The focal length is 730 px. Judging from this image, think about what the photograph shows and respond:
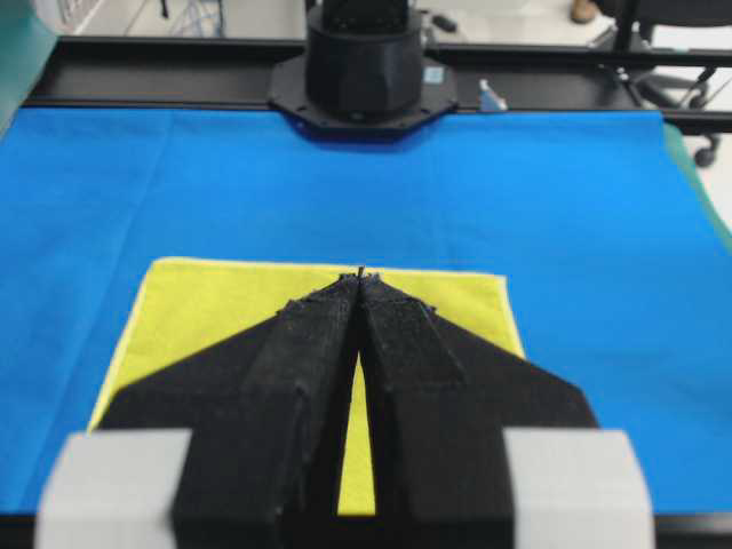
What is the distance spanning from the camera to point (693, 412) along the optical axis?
90 millimetres

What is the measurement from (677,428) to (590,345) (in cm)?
2.6

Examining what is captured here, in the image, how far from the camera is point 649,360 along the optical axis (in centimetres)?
10.5

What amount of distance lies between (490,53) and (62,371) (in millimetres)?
797

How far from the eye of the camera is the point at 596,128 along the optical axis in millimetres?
725

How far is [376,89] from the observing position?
675 mm

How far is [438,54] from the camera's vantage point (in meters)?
0.83

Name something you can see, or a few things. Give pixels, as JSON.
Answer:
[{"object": "towel", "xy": [217, 302]}]

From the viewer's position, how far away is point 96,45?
815 millimetres

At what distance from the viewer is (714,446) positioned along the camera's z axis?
88mm

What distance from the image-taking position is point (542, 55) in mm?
826

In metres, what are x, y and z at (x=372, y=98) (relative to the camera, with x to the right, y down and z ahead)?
(0.018, -0.160, 0.680)

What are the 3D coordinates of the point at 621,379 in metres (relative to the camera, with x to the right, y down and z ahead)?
(0.038, 0.015, 0.102)
